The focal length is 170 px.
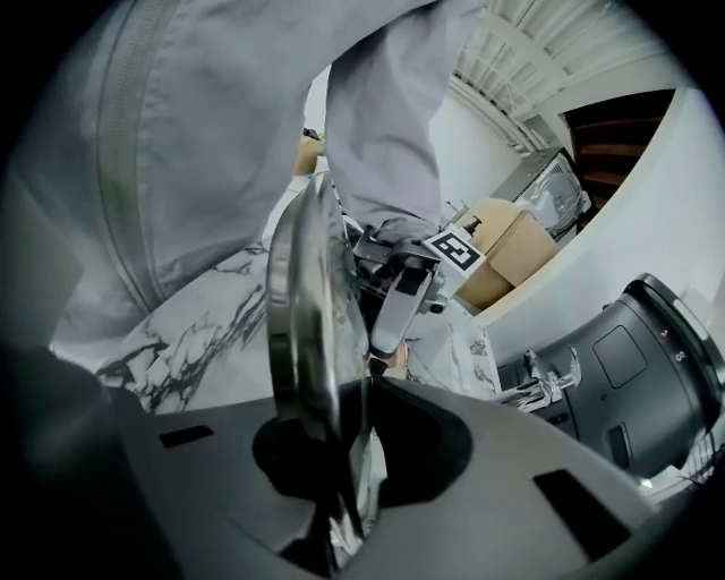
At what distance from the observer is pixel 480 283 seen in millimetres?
701

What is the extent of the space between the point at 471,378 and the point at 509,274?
1.836 feet

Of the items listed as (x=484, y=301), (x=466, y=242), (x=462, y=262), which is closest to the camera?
(x=462, y=262)

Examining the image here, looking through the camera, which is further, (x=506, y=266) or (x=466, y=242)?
(x=506, y=266)

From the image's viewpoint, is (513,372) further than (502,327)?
No

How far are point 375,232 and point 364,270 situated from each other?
60 millimetres

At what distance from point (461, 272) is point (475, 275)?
64.6 centimetres

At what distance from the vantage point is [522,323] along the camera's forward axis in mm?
594

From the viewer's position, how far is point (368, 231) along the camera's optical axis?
239 millimetres

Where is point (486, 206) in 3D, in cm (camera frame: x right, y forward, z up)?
(64.8, 76.5, 47.3)

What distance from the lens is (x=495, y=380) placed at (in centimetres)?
27.2

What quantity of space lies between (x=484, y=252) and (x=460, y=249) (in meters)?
0.612

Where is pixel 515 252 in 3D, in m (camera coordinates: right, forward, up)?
(0.600, 0.554, 0.167)

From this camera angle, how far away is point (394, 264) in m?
0.203

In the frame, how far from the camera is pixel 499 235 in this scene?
58.9 centimetres

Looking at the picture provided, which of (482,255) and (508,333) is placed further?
(508,333)

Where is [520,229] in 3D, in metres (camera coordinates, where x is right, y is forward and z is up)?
(0.590, 0.507, 0.247)

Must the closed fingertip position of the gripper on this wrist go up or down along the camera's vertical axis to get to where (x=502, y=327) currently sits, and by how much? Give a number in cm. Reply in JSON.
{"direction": "down", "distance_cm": 10.3}

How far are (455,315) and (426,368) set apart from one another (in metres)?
0.137

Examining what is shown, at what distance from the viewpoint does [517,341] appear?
2.151 ft

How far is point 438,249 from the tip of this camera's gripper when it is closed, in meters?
0.157

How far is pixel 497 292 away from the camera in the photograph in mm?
693

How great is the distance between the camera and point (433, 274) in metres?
0.181

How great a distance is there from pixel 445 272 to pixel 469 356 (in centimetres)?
27.5

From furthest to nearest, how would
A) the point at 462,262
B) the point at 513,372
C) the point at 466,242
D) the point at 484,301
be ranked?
1. the point at 484,301
2. the point at 513,372
3. the point at 466,242
4. the point at 462,262

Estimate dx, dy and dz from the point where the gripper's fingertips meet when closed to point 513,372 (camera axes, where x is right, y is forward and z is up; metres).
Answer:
(0.551, 0.381, -0.242)
